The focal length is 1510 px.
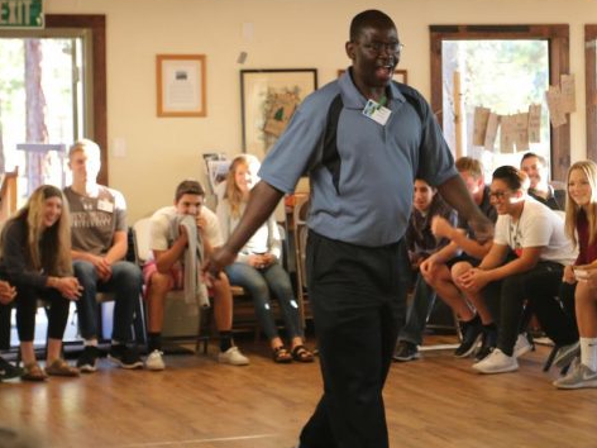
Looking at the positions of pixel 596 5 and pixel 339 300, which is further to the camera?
pixel 596 5

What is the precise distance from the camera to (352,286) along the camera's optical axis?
180 inches

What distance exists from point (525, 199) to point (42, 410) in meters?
2.91

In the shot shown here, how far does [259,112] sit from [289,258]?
4.56 ft

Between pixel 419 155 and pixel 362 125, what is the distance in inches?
11.2

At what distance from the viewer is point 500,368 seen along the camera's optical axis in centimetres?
821

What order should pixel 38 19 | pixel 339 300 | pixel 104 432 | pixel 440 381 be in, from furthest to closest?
pixel 38 19 > pixel 440 381 > pixel 104 432 > pixel 339 300

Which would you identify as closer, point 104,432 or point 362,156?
point 362,156

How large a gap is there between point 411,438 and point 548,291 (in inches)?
86.3

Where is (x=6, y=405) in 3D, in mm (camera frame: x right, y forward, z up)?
(-1418, 7423, -882)

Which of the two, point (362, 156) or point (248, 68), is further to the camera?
point (248, 68)

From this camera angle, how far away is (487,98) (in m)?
11.3

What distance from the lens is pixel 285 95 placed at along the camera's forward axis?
1065 cm

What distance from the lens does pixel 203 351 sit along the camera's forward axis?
9354mm

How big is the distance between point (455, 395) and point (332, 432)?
272 cm

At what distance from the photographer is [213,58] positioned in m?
10.6

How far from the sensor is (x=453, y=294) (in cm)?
892

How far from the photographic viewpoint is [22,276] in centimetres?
838

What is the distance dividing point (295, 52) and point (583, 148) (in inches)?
93.1

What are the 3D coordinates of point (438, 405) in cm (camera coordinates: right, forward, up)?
(66, 710, -85)

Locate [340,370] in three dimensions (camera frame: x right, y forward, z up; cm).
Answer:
(13, 457, -44)

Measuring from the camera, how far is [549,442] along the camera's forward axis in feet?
20.1

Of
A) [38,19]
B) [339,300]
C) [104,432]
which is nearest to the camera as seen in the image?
[339,300]
